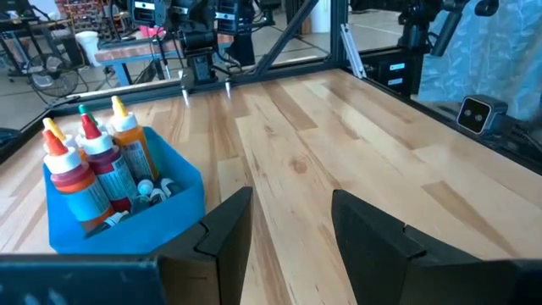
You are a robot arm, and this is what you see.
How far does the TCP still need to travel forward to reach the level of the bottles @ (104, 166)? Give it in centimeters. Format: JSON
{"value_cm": 17.1}
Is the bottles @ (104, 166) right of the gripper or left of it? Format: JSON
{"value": "left"}
